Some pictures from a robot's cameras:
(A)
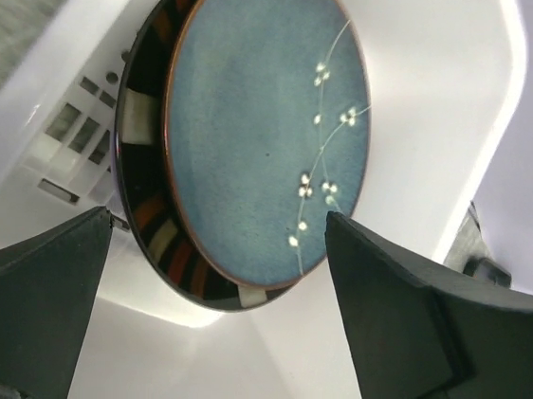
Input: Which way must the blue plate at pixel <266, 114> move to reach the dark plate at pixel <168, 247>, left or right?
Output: left
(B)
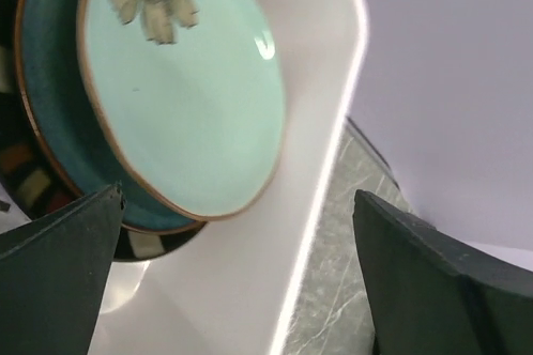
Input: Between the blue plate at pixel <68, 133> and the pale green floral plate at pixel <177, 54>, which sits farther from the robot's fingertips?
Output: pale green floral plate
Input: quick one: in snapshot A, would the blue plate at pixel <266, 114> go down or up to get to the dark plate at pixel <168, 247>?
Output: down
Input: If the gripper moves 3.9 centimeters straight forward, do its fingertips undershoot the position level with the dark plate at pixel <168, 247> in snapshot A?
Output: no
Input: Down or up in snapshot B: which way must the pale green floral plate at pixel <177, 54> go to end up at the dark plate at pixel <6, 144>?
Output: down
